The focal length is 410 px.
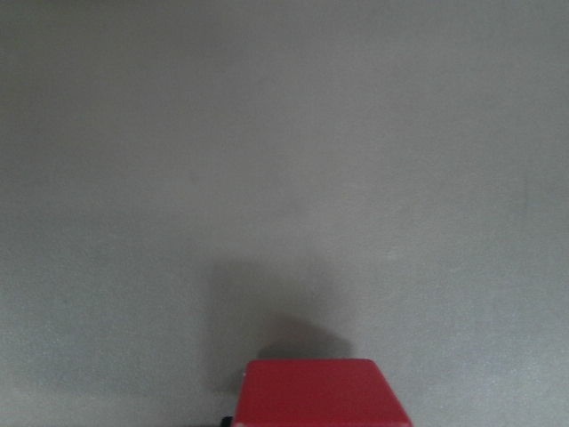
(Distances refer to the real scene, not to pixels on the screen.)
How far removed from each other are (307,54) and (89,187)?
9.8 cm

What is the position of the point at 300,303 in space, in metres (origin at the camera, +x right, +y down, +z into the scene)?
(0.006, 0.035, 0.166)

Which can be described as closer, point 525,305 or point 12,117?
point 12,117

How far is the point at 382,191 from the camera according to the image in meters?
0.167

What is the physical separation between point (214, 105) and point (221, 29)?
0.029 meters

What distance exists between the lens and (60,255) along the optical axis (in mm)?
157

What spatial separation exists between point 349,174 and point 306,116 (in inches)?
1.14

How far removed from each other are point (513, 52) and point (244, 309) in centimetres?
15.2

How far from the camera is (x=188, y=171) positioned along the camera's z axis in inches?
6.31

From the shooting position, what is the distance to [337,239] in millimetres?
166

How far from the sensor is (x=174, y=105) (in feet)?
0.522

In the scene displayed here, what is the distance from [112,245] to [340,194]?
91 mm

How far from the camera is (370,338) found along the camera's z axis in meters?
0.169

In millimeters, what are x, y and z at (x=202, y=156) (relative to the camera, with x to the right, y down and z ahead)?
(-32, -23, 161)

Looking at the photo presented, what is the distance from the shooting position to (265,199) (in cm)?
16.3

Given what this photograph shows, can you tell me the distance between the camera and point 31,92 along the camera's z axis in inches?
6.07

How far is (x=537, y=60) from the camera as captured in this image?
17.2 centimetres

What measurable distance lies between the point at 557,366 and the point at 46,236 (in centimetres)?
21.6

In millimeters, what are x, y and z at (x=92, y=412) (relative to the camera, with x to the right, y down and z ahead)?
(-75, 76, 159)
